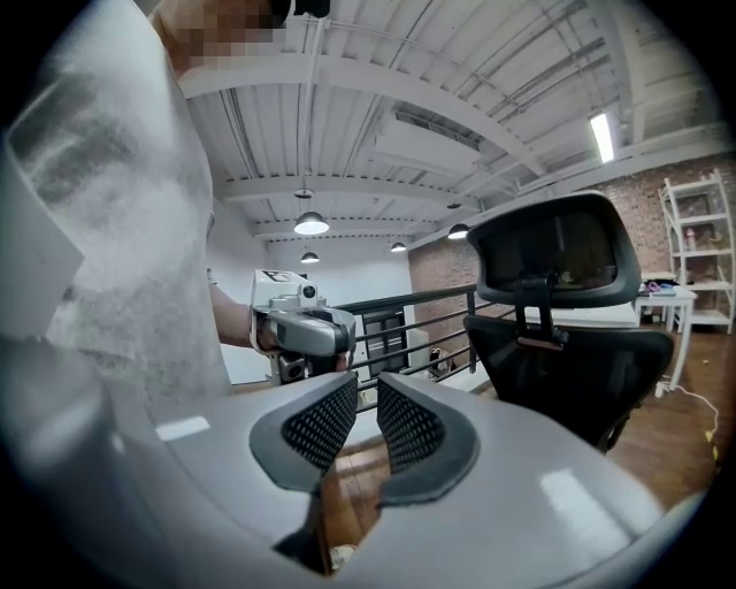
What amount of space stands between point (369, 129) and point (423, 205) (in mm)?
2980

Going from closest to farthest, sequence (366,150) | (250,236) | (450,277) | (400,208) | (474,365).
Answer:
(474,365) → (366,150) → (250,236) → (400,208) → (450,277)

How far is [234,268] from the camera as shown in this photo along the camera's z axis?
288.4 cm

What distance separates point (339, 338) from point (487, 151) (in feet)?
11.82

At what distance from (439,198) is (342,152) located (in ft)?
7.68

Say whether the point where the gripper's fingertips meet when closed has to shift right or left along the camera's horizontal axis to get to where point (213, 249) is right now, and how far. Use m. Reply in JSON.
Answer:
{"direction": "left", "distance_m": 2.380}

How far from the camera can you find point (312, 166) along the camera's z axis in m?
2.31

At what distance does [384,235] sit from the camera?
6.92m

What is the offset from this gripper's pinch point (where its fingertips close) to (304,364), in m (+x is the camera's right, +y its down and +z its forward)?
(-0.078, 0.044, 0.102)

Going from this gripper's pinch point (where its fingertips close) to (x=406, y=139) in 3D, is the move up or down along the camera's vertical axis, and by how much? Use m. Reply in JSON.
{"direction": "up", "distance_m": 1.816}

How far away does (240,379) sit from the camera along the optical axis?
2.72 m

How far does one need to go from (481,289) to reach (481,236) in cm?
13.5

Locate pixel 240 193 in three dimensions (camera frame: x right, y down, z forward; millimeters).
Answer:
(-2036, -1525, 2184)

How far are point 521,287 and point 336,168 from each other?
122.17 inches

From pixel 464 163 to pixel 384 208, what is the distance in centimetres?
254.7

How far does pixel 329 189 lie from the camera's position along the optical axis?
8.758 ft

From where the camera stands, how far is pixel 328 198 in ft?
11.39

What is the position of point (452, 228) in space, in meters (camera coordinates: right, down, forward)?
(1.792, -1.322, 3.418)

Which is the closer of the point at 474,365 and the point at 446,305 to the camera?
the point at 474,365

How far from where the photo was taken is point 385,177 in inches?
114.96

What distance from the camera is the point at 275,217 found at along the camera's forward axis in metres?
3.90

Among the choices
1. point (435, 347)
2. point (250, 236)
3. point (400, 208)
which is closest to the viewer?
point (250, 236)

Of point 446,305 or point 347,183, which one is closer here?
point 347,183

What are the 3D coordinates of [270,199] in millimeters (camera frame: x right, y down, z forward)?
(-2006, -1842, 3041)

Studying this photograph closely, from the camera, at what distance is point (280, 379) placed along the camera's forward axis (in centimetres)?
19.7

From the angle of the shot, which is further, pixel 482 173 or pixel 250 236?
pixel 250 236

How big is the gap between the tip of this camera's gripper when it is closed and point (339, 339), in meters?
0.04
